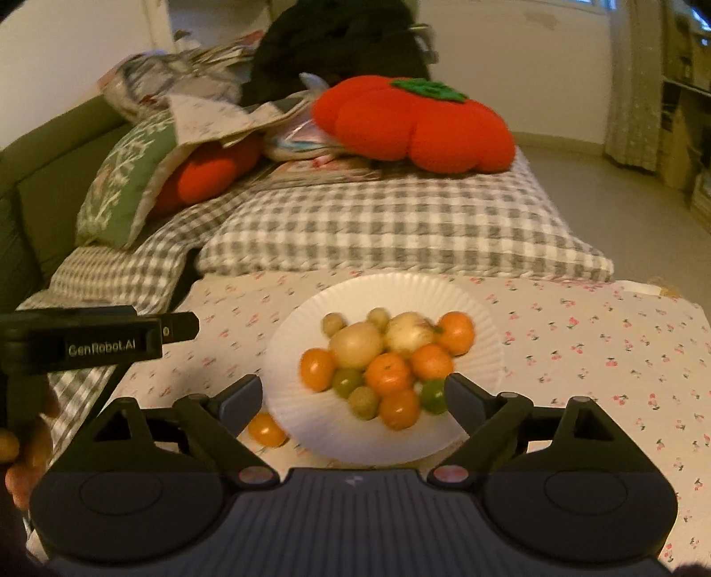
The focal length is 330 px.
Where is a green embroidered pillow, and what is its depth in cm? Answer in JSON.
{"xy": [129, 181], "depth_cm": 45.3}
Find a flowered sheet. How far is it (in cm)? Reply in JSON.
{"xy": [633, 351], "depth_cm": 26.0}
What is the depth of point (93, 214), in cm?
47.7
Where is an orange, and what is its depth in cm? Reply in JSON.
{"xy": [389, 373], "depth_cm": 26.1}
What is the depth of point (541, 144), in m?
1.763
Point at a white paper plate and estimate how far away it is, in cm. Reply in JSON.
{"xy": [319, 421], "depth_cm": 25.2}
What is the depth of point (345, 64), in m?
0.879
